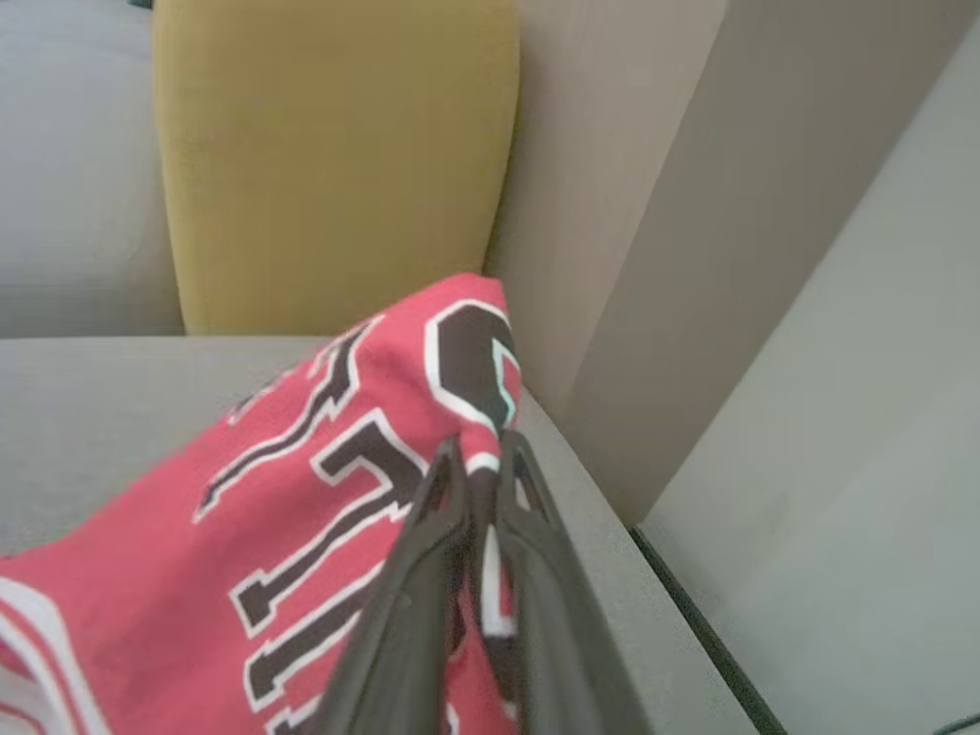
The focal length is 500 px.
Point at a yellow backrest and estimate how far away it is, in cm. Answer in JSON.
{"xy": [338, 100], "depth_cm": 39.4}
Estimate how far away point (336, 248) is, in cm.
47.0
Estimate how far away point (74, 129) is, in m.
0.694
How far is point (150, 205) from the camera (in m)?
0.611
